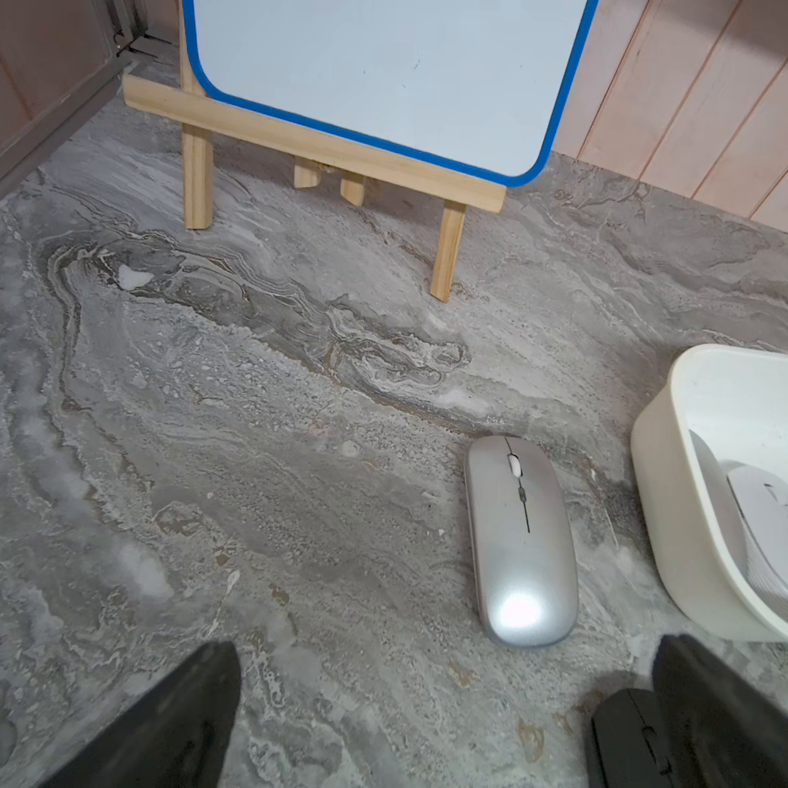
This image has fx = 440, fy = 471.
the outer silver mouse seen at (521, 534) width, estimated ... 5.4 centimetres
